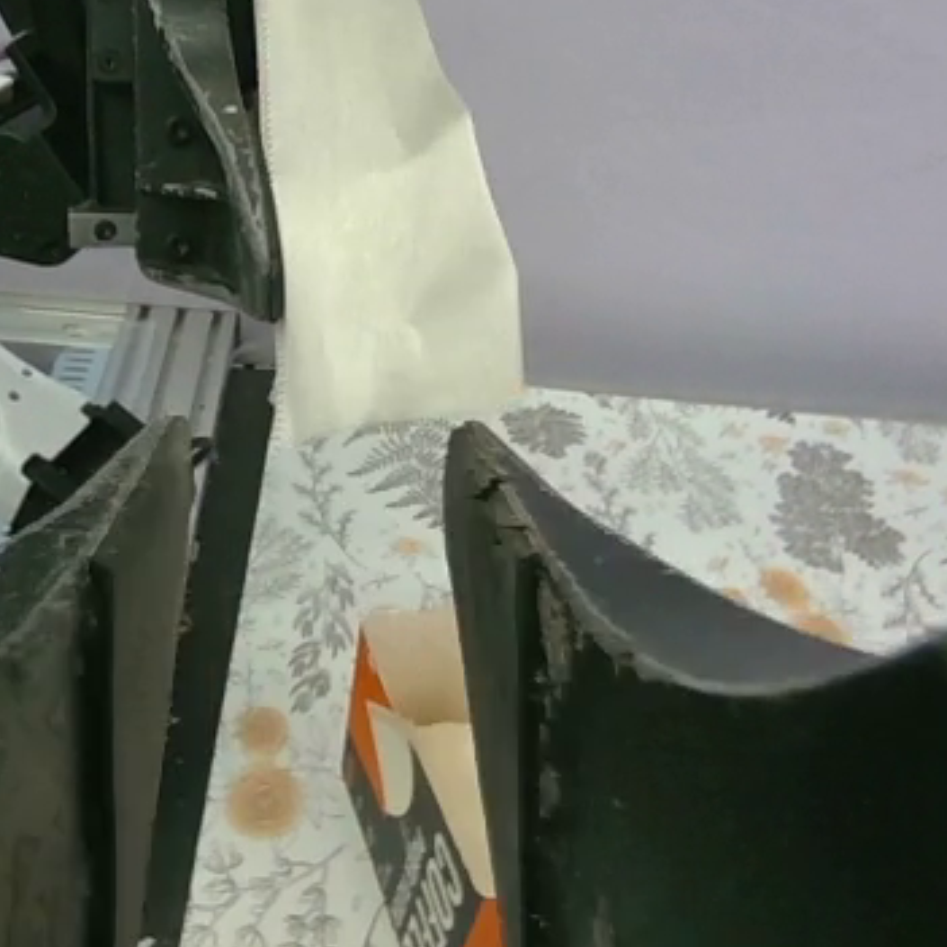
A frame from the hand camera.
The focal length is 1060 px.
In gripper-forward terms, how far away is the carton at pixel (408,764) from the tips (cm)? No need to be exact.
Answer: 6
Lateral offset direction of the carton at pixel (408,764) relative to the TCP: left or right?
Answer: right
